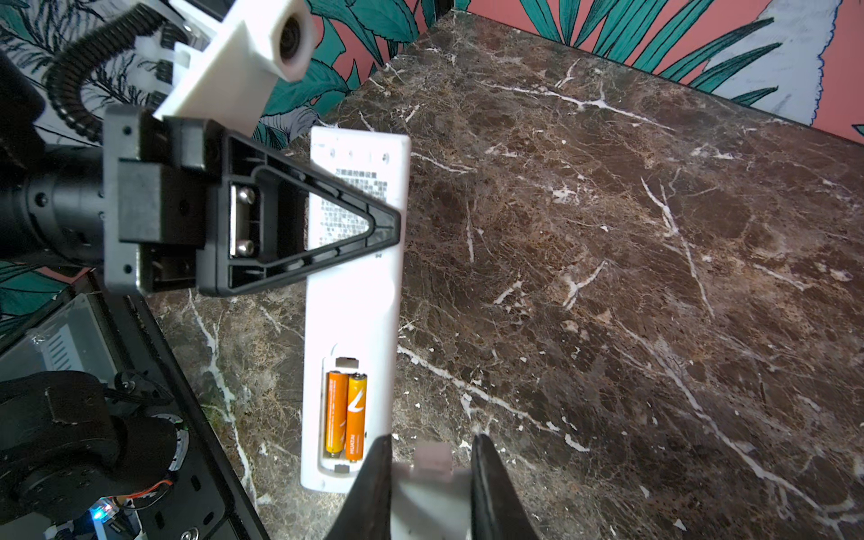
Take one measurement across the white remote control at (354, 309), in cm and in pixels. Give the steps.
True span: about 4.8 cm
Opposite edges: (306, 308), (398, 311)
Span in pixels = sqrt((398 - 306)^2 + (311 - 308)^2) = 92 px
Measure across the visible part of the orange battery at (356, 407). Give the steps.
True span: about 4.4 cm
Opposite edges: (354, 460), (358, 374)
Span in pixels = sqrt((358 - 354)^2 + (460 - 374)^2) = 86 px
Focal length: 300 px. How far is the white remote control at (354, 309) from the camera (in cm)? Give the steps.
Distance = focal length * true span / span in pixels = 300 * 4.8 / 92 = 15.7 cm
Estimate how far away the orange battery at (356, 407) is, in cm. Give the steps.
Distance = focal length * true span / span in pixels = 300 * 4.4 / 86 = 15.3 cm
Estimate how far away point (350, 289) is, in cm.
15.4
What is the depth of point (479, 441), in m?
0.087
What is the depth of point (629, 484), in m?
0.253
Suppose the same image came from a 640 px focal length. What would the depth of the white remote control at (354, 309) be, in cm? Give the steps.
Distance = focal length * true span / span in pixels = 640 * 4.8 / 92 = 33.4 cm
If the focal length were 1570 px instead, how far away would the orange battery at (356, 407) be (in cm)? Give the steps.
Distance = focal length * true span / span in pixels = 1570 * 4.4 / 86 = 80.3 cm
